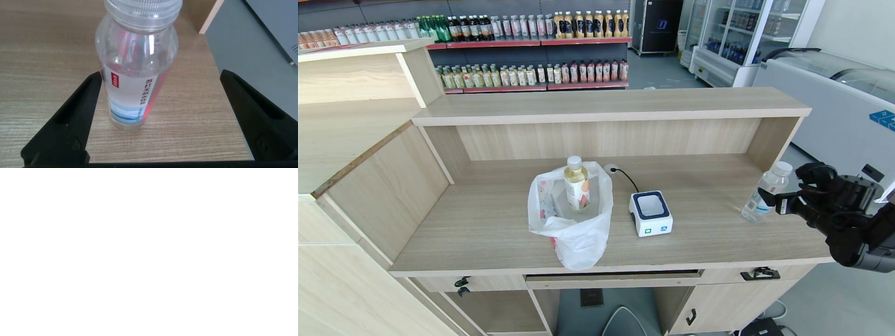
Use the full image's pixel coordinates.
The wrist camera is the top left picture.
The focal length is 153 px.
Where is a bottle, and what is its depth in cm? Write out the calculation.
Pixel: (137, 70)
Endpoints: (100, 60), (168, 66)
Span in pixels = √((168 − 100)² + (66 − 60)²) = 68 px
True span ≈ 4.7 cm
Depth = focal length × true span ÷ span in pixels = 153 × 4.7 ÷ 68 = 10.6 cm
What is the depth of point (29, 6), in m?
0.321
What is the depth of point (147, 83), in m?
0.110
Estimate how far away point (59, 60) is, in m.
0.268
